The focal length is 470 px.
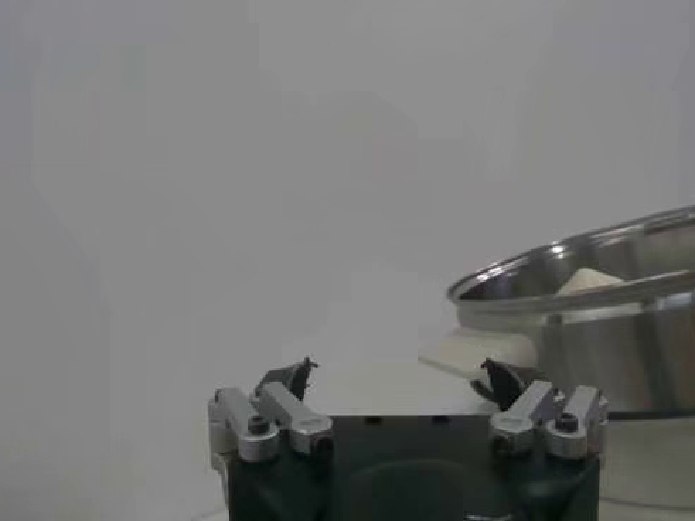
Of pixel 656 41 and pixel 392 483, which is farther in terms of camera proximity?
pixel 656 41

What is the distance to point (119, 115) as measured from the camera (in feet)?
1.877

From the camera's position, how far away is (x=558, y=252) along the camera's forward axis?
44.8 cm

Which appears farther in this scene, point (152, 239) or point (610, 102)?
point (610, 102)

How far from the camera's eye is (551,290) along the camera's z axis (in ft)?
1.465

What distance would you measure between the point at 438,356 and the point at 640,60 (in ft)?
2.400

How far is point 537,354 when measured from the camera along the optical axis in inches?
10.03

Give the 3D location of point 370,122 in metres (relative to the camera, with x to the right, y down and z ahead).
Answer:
(0.032, -0.188, 0.635)

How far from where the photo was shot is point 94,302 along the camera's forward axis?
1.867 feet

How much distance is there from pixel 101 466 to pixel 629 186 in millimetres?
851

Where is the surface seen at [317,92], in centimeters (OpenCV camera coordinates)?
(-3.8, -22.2, 62.1)

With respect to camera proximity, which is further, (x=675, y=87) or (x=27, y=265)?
(x=675, y=87)

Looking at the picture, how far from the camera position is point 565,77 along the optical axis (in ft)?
2.310

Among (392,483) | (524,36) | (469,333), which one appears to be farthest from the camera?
(524,36)

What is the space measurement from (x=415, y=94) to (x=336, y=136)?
0.432 ft

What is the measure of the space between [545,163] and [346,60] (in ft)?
1.094

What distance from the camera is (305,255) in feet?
2.025

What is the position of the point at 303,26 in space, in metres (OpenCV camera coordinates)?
(-0.057, -0.309, 0.617)

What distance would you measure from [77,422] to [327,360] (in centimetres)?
30.6

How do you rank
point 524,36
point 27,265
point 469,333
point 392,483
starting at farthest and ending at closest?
point 524,36 → point 27,265 → point 469,333 → point 392,483

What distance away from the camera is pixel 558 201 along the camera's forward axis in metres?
0.696

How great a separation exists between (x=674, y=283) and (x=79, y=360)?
60.0 centimetres

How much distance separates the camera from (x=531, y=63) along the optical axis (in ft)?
2.267
